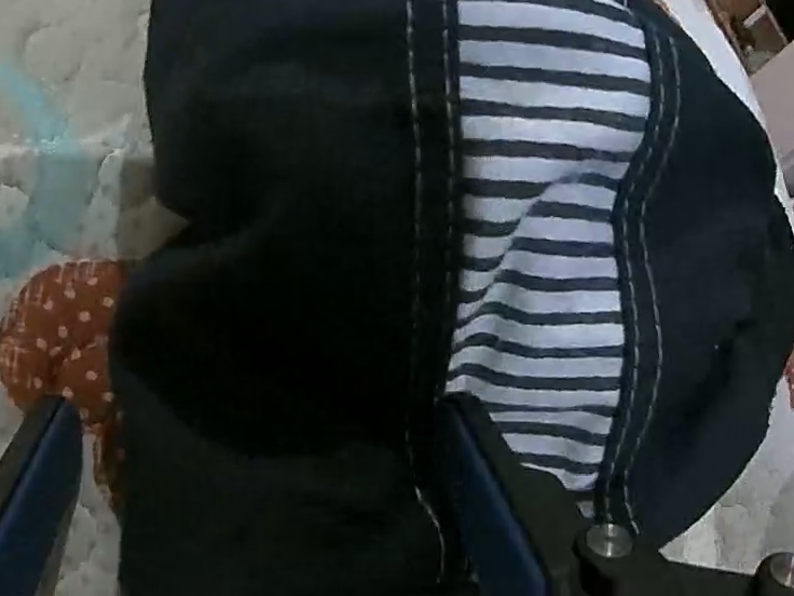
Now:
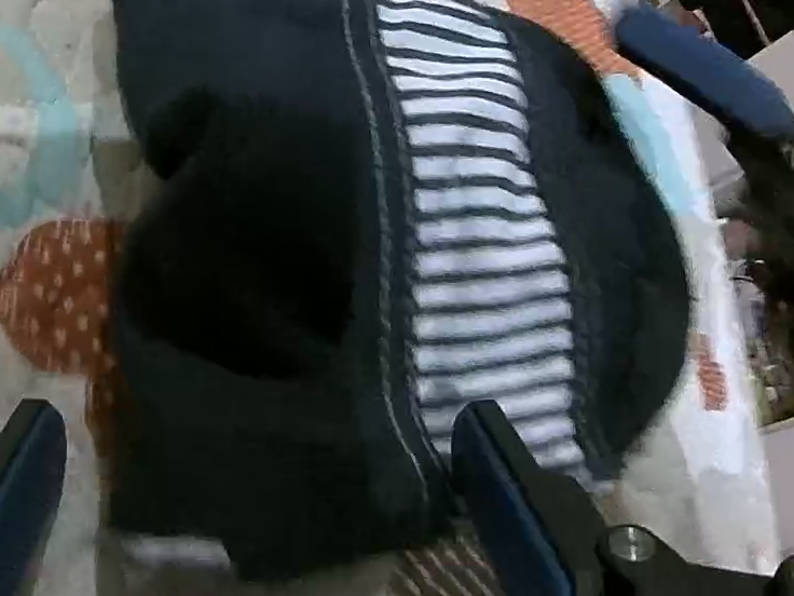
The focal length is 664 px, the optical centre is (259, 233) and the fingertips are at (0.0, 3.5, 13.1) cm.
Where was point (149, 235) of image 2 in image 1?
[161, 271]
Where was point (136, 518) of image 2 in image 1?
[149, 588]
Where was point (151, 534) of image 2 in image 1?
out of view
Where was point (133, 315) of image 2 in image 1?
[145, 361]
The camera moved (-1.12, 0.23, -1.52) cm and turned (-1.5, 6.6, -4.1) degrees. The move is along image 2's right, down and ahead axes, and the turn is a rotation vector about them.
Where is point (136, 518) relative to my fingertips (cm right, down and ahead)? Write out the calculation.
In image 1: (149, 588)
Lens distortion: significant, but it mostly cancels in the depth
Without the rotation = (149, 588) rotated by (1.5, -6.6, 4.1) degrees = (45, 564)
Parallax in x = 45 - 136 = -91 px
Pixels from centre = 45 - 259 = -214 px
Depth = (focal length * move right - pixels from centre * move ahead) / parallax = (664 * (-1.12) - (-214) * (-1.52)) / (-91) = (-743.68 - 325.28) / (-91) = -1068.96 / (-91) = 11.7 cm
Right of the camera ≈ -2.4 cm
Down from the camera ≈ 5.5 cm
Offset = (right, down, depth) - fingertips = (-2.4, 5.5, 11.7) - (0.0, 3.5, 13.1) = (-2.4, 2.0, -1.4) cm
Is that point where the fingertips would close? maybe
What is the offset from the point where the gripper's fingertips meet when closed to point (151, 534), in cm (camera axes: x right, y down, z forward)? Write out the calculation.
In image 1: out of view, so can't triangulate
Estimated depth ≈ 11.6 cm
Right of the camera ≈ -2.0 cm
Down from the camera ≈ 5.7 cm
Offset = (right, down, depth) - fingertips = (-2.0, 5.7, 11.6) - (0.0, 3.5, 13.1) = (-2.0, 2.2, -1.5) cm
Is that point where the fingertips would close? no
